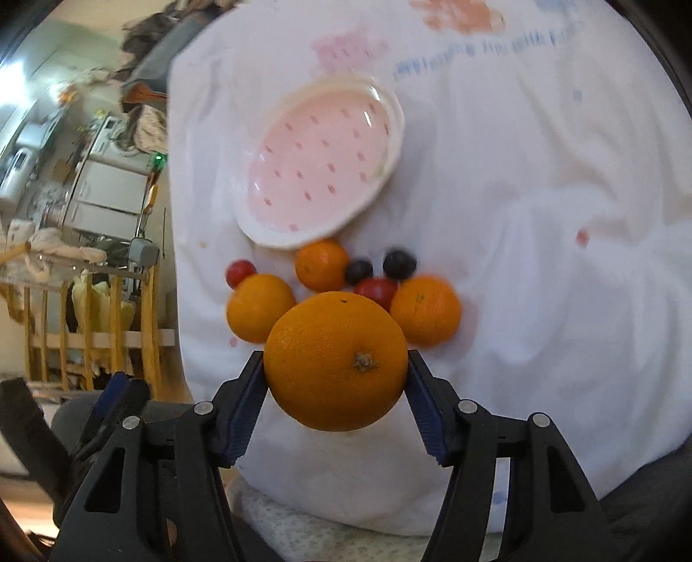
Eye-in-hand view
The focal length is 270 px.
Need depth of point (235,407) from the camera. 0.078 meters.
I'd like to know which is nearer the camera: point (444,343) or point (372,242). Point (444,343).
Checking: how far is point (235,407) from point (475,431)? 0.076 meters.
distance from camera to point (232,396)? 0.083 meters.
